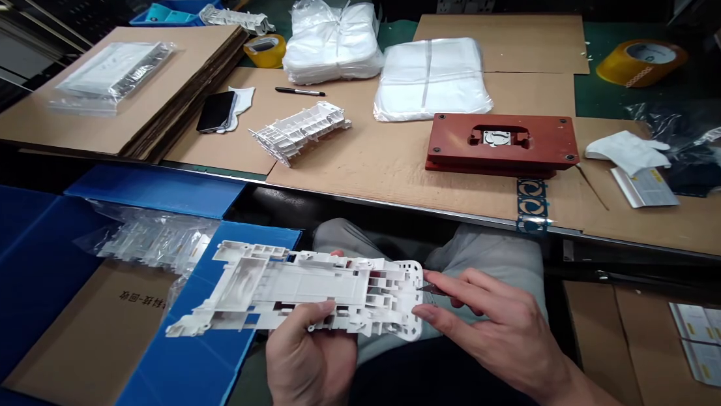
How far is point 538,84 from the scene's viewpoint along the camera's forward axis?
0.383 metres

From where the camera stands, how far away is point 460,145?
0.997 feet

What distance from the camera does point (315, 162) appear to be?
0.418m

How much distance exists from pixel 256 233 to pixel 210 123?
0.378 m

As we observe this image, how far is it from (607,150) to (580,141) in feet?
0.140

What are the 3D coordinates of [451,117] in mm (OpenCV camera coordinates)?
(153, -191, 329)

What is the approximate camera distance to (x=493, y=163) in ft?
0.971

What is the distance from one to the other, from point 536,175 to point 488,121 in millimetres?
140

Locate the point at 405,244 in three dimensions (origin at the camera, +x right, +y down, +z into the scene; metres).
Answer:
(0.222, 0.267, 1.008)

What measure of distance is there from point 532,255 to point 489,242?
7.6cm

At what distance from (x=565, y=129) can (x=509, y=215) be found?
7.55 inches

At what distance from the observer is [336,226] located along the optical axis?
0.562 metres

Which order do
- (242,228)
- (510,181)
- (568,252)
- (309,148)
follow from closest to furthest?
(510,181) → (242,228) → (309,148) → (568,252)

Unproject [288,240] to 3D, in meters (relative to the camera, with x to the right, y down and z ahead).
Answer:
(-0.106, 0.074, 0.327)

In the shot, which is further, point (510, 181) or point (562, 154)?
point (510, 181)

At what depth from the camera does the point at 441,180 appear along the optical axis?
0.357 metres

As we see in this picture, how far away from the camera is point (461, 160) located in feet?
1.019

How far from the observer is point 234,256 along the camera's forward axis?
0.190 m

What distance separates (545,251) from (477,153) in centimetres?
95.3

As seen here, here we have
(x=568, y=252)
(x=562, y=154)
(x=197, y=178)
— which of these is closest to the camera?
(x=562, y=154)

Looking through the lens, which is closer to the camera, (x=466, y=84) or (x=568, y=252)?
(x=466, y=84)

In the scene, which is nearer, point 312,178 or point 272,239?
point 272,239

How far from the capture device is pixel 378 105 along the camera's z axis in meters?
0.426
